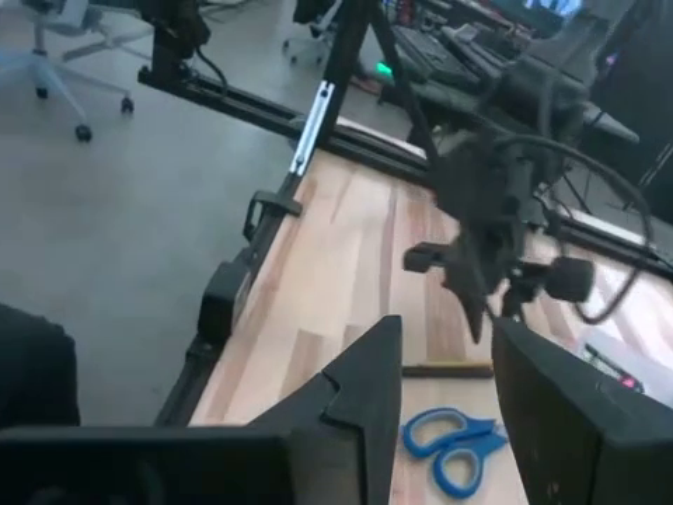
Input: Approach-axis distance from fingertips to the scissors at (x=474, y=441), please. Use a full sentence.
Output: The scissors at (x=474, y=441) lies ahead of the gripper tips, along the gripper axis, by 216 mm.
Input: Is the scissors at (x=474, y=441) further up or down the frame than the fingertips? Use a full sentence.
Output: In the frame, the scissors at (x=474, y=441) appears further down.
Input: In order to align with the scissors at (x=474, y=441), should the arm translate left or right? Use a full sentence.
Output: To reach the scissors at (x=474, y=441), the hand has to go right.
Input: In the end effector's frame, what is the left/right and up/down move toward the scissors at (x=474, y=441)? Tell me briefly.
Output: It's 49 mm to the right and 233 mm down.
